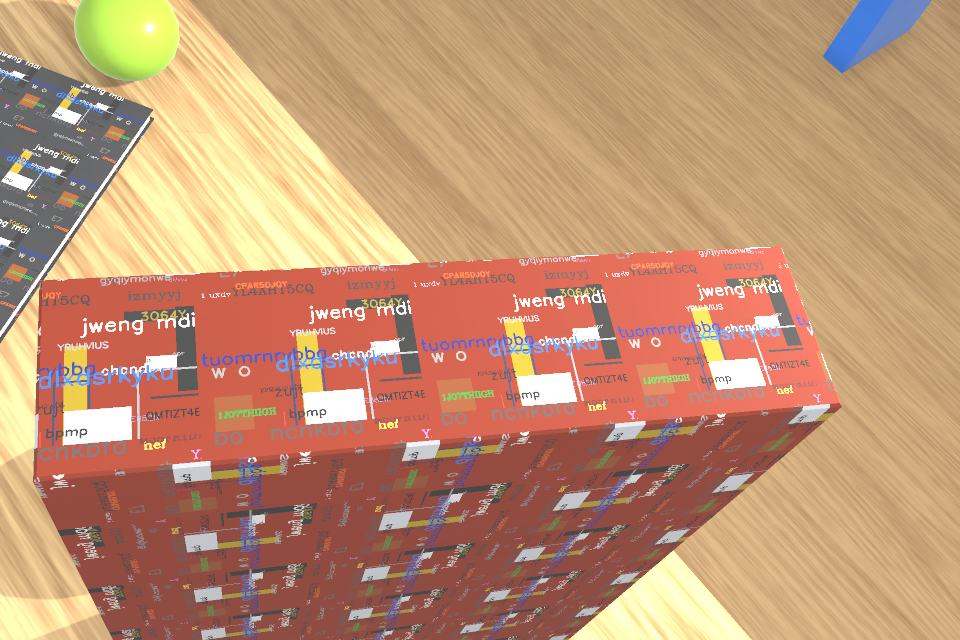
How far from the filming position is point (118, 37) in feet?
1.92

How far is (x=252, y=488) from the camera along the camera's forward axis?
0.791 ft

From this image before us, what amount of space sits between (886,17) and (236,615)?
208.7cm

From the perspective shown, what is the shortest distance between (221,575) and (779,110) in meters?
1.99

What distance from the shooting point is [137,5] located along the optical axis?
58.9 cm

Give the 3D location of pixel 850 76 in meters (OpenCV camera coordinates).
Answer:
(0.804, -0.529, 2.190)

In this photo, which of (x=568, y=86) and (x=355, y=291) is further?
(x=568, y=86)

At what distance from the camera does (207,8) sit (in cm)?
192.6

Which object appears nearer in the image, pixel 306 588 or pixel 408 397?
pixel 408 397

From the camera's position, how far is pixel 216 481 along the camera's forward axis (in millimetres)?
233

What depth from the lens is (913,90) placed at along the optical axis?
2.21m

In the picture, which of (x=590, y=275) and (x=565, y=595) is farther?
(x=565, y=595)

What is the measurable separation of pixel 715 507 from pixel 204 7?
6.001 ft

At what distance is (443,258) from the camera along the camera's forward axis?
5.723 ft

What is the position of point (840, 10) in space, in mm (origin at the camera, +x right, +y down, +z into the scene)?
(821, -705, 2296)

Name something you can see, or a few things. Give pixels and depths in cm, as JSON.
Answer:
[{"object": "box", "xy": [409, 437], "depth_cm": 23.6}]

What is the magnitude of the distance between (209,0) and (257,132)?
1452mm

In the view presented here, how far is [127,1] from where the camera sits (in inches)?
23.13
